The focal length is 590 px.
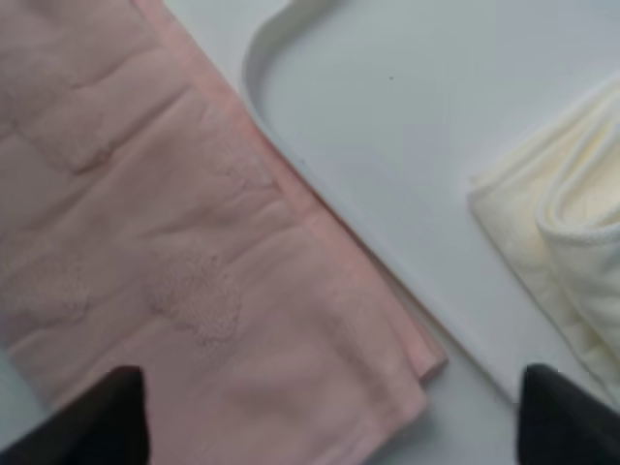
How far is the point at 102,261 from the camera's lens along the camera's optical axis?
22.0 centimetres

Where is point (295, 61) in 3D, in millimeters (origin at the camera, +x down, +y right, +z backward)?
(-73, -7, -251)

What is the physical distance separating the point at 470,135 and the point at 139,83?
0.462ft

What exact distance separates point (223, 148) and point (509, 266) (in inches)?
5.17

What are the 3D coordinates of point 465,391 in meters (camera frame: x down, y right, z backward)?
(0.065, 0.063, -0.245)

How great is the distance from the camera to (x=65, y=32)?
23.2cm

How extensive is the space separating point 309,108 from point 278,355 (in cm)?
10.3

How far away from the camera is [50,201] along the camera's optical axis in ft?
0.722

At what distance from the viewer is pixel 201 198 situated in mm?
232

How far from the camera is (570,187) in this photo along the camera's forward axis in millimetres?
235

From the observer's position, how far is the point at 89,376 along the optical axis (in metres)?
0.214

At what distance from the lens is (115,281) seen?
220mm

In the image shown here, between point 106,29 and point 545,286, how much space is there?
210 mm

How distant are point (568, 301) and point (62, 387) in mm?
205

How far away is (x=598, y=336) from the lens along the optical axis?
0.255 metres

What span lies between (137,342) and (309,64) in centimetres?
13.3

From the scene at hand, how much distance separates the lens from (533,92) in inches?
10.36

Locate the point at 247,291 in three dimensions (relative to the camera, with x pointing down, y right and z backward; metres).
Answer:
(0.022, -0.025, -0.228)
